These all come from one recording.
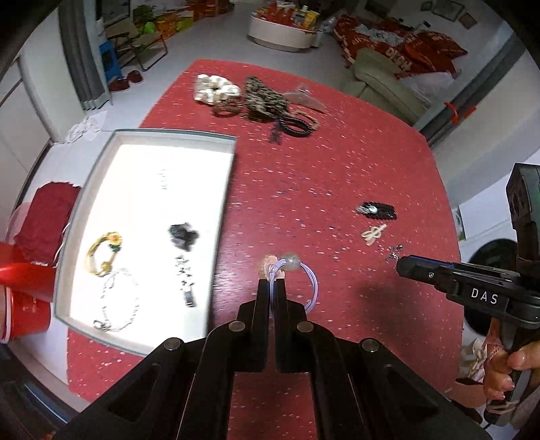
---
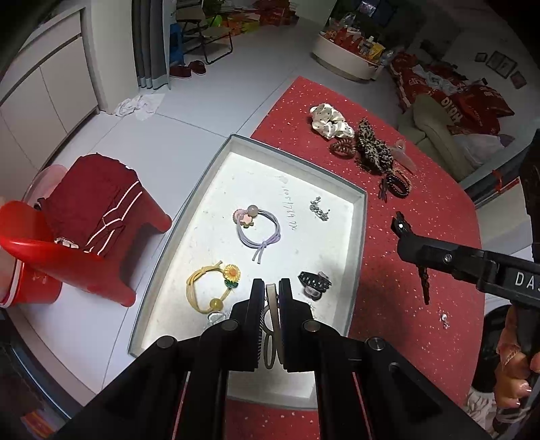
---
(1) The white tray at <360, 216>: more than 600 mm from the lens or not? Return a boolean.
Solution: False
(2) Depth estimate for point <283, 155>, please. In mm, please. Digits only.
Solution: 268
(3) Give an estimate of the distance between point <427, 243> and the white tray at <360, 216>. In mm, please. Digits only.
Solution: 172
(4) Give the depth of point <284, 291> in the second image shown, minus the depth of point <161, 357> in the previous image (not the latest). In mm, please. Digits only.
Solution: 51
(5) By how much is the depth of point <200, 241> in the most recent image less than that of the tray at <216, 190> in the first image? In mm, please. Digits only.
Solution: 44
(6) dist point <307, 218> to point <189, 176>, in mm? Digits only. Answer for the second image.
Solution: 780
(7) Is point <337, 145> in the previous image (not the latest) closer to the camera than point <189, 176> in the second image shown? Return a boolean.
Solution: True
